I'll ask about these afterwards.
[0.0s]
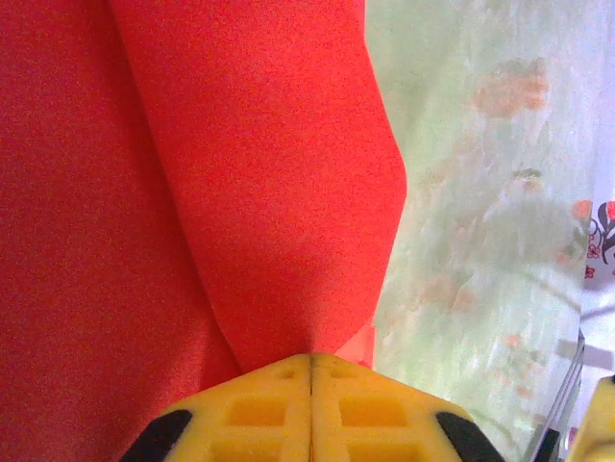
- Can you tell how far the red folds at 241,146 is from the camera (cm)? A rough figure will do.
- 7 cm.
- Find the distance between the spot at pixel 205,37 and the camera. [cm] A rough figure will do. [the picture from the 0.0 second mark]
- 7 cm.
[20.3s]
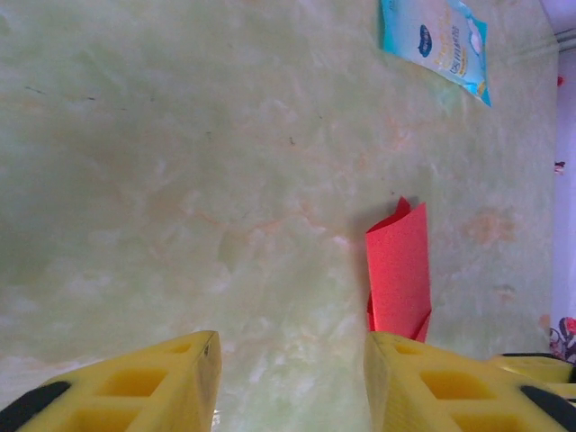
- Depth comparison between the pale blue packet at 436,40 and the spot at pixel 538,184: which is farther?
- The spot at pixel 538,184.
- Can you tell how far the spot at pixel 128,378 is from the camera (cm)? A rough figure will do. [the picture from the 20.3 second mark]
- 7 cm.
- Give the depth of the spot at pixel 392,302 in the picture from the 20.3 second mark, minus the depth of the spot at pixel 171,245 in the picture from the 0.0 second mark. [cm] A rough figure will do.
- 19 cm.
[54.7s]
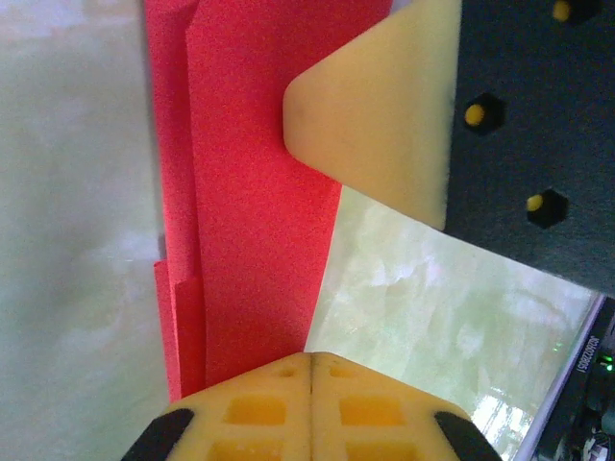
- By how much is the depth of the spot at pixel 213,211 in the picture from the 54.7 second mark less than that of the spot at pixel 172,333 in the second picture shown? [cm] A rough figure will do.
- 8 cm.
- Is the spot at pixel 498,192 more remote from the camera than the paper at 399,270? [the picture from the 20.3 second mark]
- Yes.
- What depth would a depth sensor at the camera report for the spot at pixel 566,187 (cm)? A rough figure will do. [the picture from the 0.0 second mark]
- 35 cm.
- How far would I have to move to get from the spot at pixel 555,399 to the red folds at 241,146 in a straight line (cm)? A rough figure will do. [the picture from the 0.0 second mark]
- 50 cm.
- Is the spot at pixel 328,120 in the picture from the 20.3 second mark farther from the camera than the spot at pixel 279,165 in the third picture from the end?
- Yes.
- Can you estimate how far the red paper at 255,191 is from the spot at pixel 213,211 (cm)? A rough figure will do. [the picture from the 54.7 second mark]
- 1 cm.
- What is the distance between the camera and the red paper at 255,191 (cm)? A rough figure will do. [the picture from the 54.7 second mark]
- 8 cm.
